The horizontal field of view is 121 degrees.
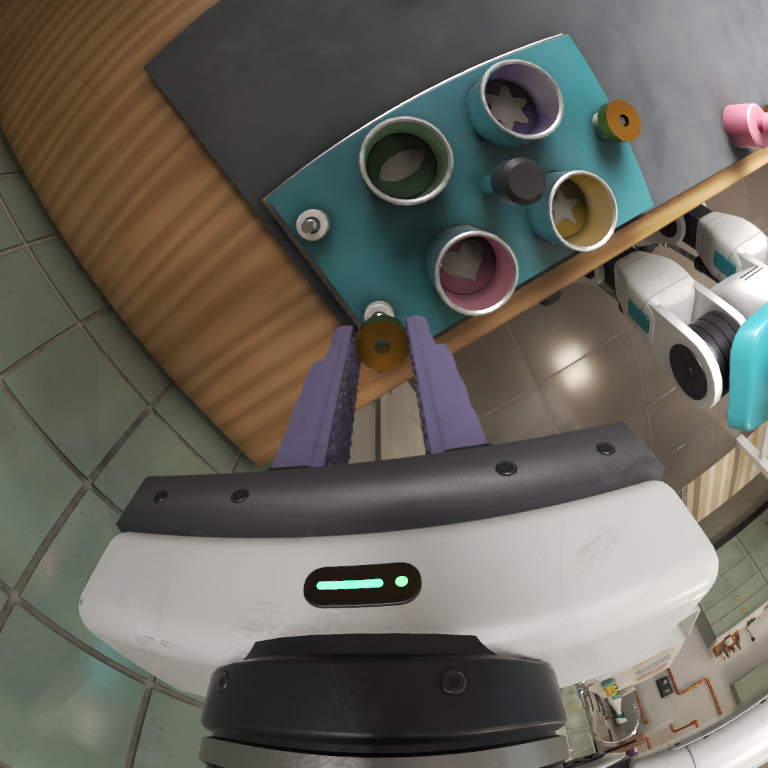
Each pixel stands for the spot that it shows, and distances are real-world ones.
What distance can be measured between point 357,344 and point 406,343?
26mm

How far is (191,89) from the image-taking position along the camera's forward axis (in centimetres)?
17.8

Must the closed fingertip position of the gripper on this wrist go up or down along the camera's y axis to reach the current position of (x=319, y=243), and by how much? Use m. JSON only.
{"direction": "up", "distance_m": 0.066}

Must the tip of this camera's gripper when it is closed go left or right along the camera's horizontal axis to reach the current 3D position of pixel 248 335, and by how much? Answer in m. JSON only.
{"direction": "left", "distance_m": 0.112}

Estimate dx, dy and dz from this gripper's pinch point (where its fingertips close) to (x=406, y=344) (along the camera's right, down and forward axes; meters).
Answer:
(0.013, 0.004, -0.011)

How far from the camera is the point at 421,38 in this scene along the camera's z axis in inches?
6.65

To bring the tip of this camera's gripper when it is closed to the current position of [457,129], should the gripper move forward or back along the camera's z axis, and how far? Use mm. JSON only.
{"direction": "back", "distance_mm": 20}

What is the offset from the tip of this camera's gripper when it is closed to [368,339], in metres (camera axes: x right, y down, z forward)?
(-0.008, 0.001, -0.013)

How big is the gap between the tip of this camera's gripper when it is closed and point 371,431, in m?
0.53

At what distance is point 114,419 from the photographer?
23.3 centimetres

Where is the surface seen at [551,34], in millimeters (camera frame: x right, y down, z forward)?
(124, -258, 159)

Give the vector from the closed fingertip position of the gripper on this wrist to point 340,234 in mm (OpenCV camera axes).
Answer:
(-27, -71, 13)

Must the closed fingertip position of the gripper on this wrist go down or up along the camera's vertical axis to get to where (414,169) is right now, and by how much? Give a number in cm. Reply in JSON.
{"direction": "up", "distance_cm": 10.6}

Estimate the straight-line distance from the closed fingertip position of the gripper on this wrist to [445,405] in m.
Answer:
0.10

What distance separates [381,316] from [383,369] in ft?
0.10

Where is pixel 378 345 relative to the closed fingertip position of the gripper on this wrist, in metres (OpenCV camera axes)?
(-0.002, 0.003, 0.000)

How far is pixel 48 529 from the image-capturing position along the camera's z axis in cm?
14.3

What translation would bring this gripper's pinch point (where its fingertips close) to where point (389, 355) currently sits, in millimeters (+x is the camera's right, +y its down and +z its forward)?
(4, 9, -8)

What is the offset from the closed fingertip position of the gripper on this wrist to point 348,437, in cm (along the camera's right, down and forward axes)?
(-1.3, 4.6, -6.6)
